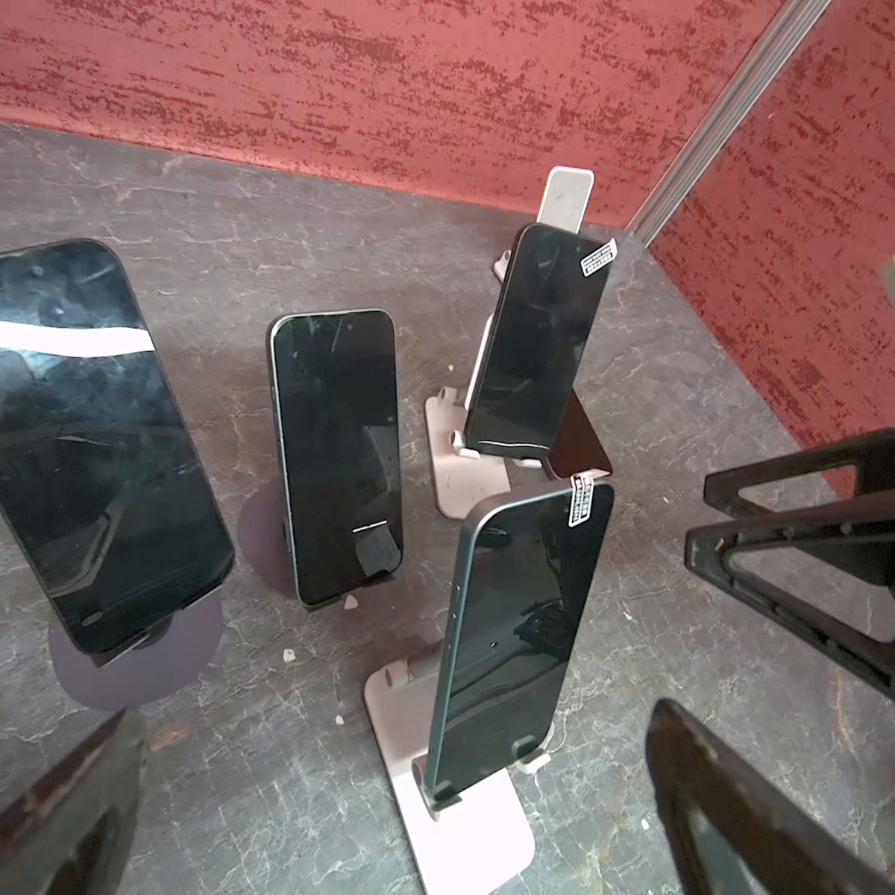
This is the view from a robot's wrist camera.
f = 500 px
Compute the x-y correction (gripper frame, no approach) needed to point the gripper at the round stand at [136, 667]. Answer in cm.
13.5 left, 12.7 down
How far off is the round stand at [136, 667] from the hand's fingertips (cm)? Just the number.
22.2
